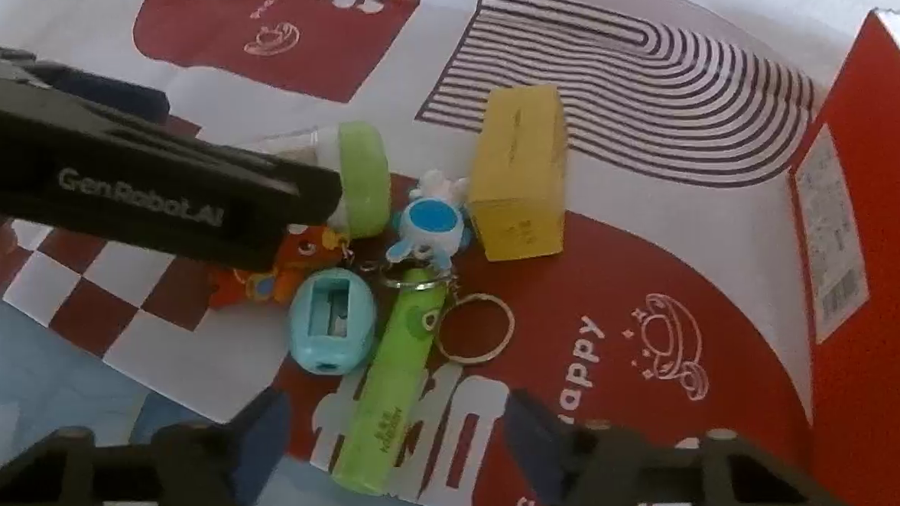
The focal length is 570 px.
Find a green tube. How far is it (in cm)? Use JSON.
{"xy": [394, 374], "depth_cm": 18.3}
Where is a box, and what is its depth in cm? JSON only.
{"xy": [518, 182], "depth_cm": 20.2}
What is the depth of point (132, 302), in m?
0.217
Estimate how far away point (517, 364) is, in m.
0.193
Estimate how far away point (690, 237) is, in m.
0.226
